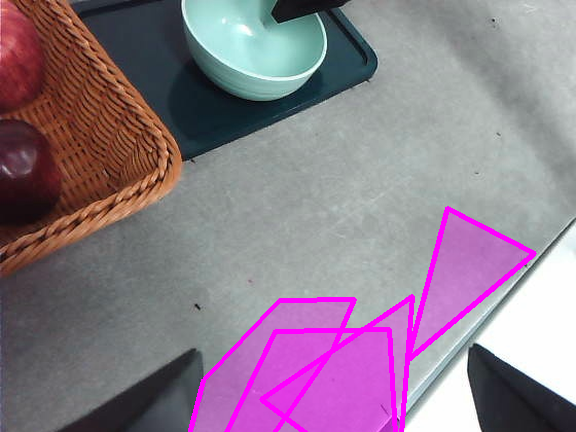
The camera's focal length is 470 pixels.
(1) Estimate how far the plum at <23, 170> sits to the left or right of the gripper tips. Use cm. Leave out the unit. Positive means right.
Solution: -18
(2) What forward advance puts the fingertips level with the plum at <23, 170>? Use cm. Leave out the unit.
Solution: 16
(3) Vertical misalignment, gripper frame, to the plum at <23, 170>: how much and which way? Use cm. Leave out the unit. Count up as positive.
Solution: 2
